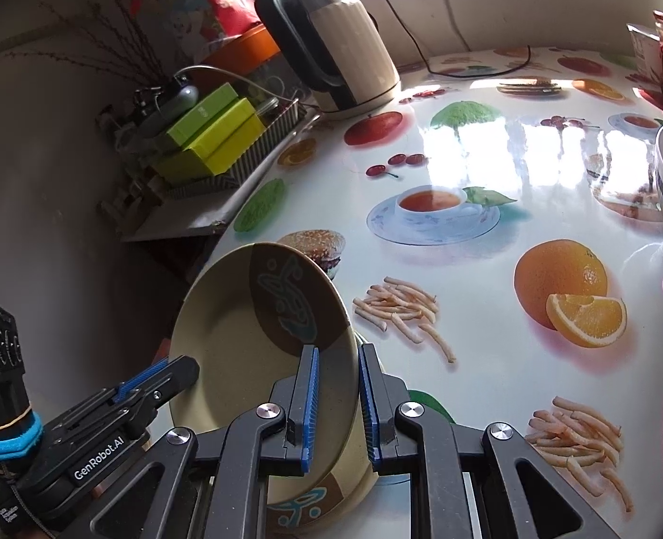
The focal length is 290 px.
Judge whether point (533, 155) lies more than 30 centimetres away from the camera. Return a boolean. false
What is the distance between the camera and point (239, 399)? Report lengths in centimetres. 14.6 centimetres
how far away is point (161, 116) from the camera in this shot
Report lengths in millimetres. 417 millimetres
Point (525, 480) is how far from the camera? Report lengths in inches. 1.8 inches
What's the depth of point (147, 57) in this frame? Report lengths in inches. 22.1 inches
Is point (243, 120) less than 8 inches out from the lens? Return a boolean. false
